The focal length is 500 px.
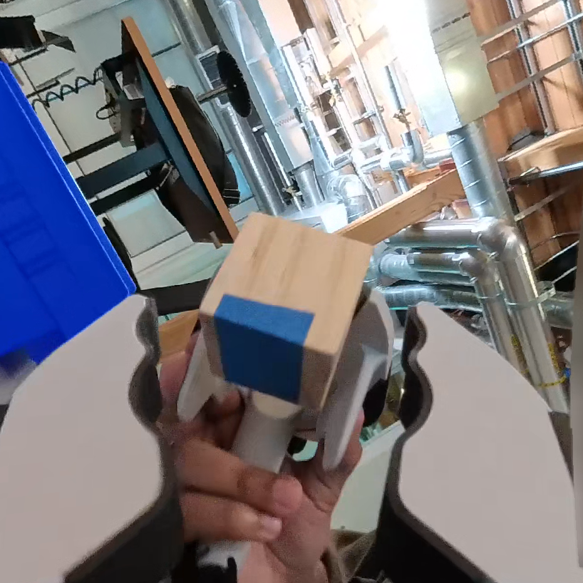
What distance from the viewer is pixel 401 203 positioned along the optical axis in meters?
3.263

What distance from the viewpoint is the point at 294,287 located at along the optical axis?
15.1cm

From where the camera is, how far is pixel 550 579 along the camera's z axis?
6.0cm

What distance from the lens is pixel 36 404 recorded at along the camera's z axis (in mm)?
88

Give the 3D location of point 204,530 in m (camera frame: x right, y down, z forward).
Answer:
(-0.040, 0.110, 0.221)

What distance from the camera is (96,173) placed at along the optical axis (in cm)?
168.6

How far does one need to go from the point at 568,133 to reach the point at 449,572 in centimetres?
335.0

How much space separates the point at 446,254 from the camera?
10.437 feet

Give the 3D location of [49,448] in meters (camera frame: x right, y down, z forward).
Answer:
(-0.039, 0.026, 0.079)

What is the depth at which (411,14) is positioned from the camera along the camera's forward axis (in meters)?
2.688

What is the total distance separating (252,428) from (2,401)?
0.178m

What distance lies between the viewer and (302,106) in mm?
4852

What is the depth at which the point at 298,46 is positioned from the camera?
15.931 feet

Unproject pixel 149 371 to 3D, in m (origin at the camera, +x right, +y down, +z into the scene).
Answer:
(-0.028, 0.016, 0.098)
